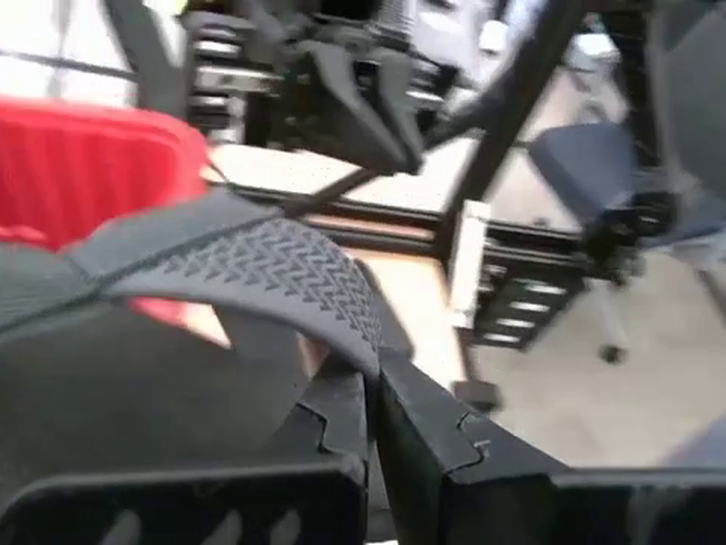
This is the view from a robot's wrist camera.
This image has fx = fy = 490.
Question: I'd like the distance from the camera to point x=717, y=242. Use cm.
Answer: 151.4

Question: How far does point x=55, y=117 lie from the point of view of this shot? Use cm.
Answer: 37.4

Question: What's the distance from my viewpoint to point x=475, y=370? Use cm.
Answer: 57.4

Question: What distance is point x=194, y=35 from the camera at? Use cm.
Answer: 22.9

